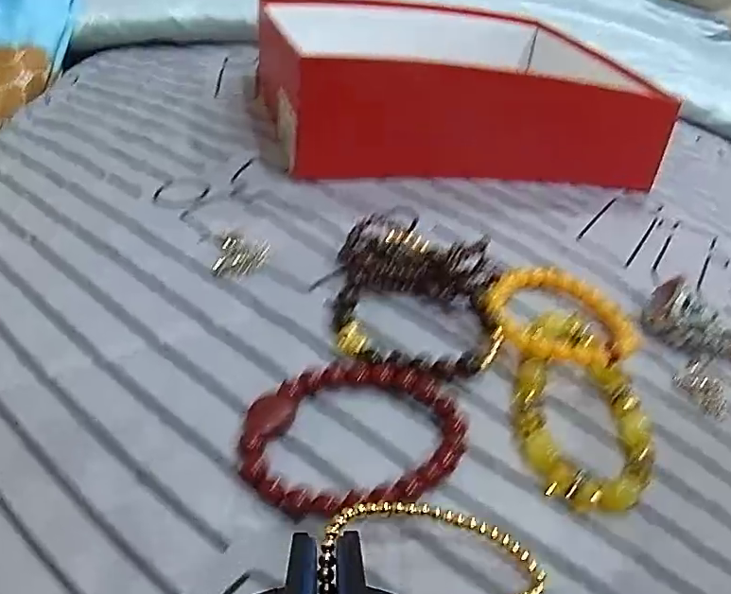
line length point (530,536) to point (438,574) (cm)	3.0
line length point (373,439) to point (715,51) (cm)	115.3
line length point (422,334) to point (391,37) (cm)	30.0
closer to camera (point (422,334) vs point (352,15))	point (422,334)
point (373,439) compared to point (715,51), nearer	point (373,439)
